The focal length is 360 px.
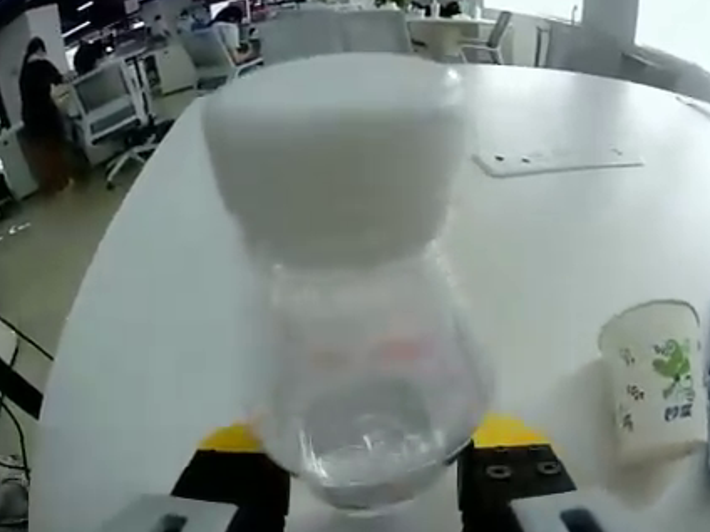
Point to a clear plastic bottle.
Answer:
(359, 352)

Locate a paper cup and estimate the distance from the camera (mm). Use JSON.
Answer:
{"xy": [653, 375], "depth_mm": 122}

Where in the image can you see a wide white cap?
[335,149]

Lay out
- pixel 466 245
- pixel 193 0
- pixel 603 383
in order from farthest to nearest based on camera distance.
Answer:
pixel 193 0 > pixel 466 245 > pixel 603 383

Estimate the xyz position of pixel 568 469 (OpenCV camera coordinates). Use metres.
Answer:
(0.114, 0.111, 0.141)

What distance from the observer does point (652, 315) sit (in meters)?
0.139

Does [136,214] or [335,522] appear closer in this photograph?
[335,522]

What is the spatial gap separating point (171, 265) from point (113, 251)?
3.98 inches

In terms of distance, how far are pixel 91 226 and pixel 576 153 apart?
102.69 inches

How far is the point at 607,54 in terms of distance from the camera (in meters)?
1.419

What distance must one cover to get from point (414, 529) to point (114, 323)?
0.269 metres

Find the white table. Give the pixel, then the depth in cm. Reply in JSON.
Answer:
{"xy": [164, 317], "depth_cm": 24.8}

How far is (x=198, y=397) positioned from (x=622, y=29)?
329.8 cm

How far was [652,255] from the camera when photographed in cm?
25.1

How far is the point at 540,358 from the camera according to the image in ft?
0.644

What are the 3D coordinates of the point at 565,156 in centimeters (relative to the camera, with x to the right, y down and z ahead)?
(28.1, -14.9, 39.8)

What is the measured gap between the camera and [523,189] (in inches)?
13.43

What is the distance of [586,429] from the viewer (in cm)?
15.5

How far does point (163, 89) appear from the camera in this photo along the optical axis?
419.3 cm

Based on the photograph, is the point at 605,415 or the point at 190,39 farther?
the point at 190,39

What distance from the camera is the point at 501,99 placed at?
58.6 cm

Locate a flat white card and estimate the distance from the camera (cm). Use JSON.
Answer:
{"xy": [555, 159], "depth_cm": 38.9}
